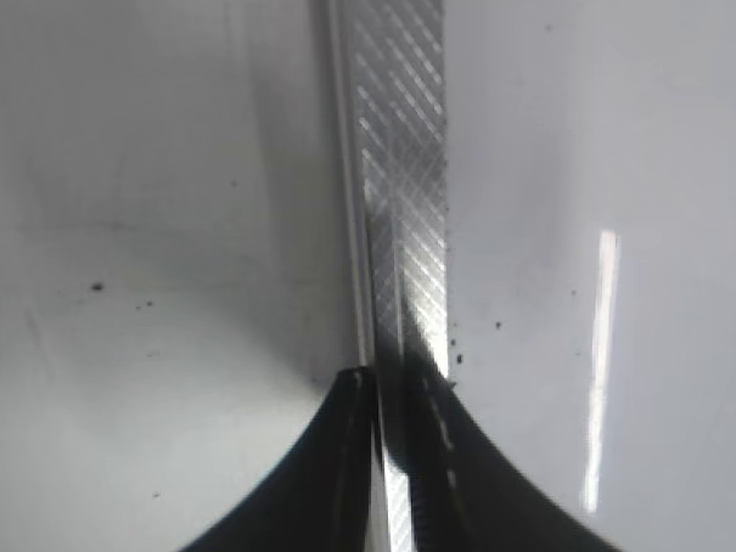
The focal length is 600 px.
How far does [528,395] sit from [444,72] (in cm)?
7.1

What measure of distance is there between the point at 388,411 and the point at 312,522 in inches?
1.83

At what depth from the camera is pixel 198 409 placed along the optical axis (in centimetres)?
11.8

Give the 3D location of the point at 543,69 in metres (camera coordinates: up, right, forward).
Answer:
(0.036, 0.030, 0.103)

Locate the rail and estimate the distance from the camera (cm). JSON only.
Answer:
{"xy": [399, 229], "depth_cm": 10.6}

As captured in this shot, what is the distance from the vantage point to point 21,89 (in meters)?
0.091

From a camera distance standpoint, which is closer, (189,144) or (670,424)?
(189,144)

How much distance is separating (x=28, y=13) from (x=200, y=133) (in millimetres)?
29

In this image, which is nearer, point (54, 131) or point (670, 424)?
point (54, 131)

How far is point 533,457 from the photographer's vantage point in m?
0.139

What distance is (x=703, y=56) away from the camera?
0.107 meters

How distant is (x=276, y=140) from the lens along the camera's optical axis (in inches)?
3.95

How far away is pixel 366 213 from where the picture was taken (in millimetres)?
104

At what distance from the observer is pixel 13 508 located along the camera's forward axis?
0.393 feet

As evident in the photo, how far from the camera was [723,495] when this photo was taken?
0.153 m

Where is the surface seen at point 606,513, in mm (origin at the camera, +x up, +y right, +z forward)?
(-59, 59, 150)

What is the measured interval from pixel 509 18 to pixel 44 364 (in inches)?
3.99
